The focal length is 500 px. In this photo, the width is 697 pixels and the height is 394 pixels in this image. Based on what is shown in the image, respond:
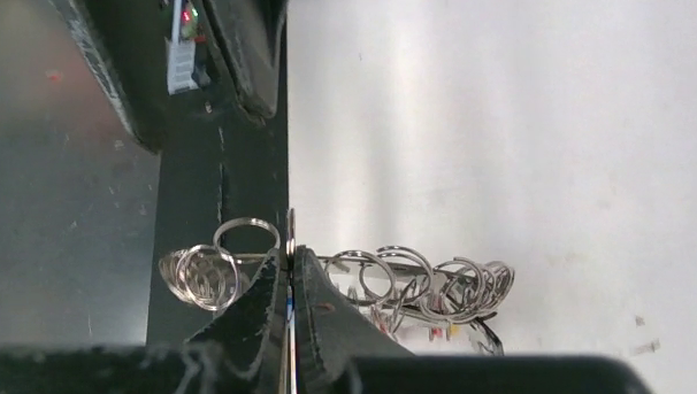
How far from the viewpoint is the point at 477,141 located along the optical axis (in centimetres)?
38.9

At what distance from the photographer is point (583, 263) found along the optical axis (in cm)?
34.7

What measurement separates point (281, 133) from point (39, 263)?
0.880 ft

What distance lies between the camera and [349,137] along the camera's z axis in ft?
1.36

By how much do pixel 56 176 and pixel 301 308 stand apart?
18.86 inches

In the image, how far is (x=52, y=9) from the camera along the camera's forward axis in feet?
1.82

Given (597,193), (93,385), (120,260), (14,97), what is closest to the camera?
(93,385)

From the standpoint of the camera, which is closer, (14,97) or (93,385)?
(93,385)

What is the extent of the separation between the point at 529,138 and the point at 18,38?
1.884ft

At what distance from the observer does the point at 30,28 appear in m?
0.55

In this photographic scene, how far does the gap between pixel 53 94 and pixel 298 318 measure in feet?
1.78

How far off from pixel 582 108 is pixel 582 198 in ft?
0.23

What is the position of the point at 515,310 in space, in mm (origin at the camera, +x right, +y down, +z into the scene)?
(111, 77, 347)

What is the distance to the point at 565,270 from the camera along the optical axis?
348 mm

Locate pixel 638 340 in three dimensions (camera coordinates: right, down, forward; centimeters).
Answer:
(17.9, 8.9, 32.6)

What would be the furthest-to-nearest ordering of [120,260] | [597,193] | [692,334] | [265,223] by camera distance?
1. [120,260]
2. [265,223]
3. [597,193]
4. [692,334]

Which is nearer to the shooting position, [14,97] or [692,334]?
[692,334]

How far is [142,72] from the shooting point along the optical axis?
0.14m

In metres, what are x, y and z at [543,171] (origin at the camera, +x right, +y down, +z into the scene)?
(0.138, -0.018, 0.371)

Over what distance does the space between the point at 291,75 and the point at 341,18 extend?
0.07 metres

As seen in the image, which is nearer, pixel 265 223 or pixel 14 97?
pixel 265 223

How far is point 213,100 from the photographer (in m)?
0.46

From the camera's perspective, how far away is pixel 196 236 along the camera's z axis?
0.42 m
